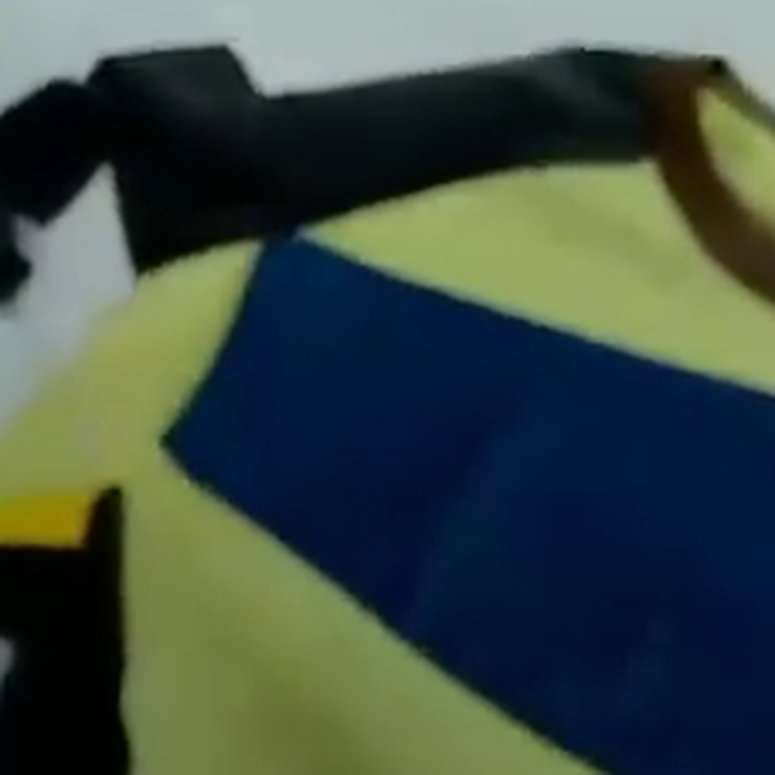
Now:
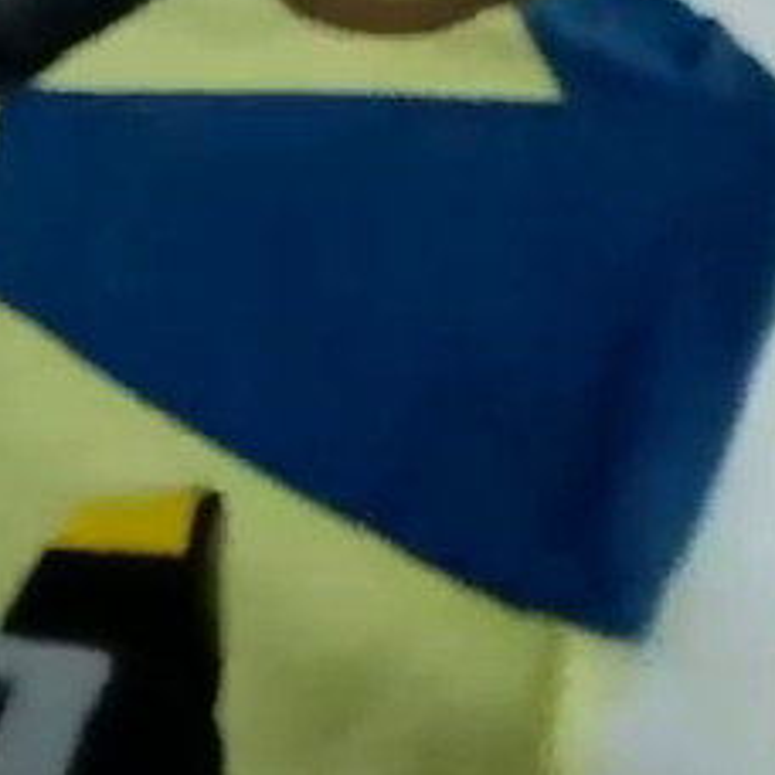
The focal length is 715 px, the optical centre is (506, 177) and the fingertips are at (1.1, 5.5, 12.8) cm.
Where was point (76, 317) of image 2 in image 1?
[393, 588]
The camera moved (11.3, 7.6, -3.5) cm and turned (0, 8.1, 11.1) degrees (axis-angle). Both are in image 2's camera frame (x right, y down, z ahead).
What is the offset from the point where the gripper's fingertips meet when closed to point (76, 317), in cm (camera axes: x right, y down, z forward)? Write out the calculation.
Same point in image 1: (393, 588)
Lens distortion: too large to triangulate
Depth by eye ≈ 20.1 cm
Right of the camera ≈ -14.1 cm
Down from the camera ≈ 4.6 cm
Offset = (right, down, depth) - fingertips = (-14.1, 4.6, 20.1) - (1.1, 5.5, 12.8) = (-15.2, -0.9, 7.3) cm
Between the fingers? no
